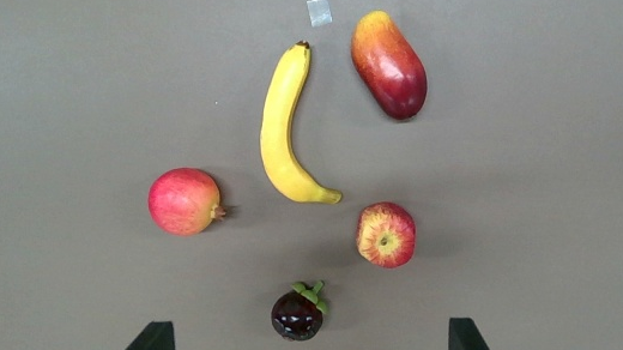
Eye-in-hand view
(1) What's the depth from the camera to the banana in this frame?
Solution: 523 mm
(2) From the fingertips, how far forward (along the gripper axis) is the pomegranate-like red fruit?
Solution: 340 mm
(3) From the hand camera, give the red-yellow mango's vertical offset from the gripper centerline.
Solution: Up: 128 mm
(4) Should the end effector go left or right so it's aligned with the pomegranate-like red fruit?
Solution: Left
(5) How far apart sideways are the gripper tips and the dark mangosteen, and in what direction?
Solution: Left: 44 mm
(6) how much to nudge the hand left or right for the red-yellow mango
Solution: Right: 56 mm
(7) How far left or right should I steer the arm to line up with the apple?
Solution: Right: 57 mm
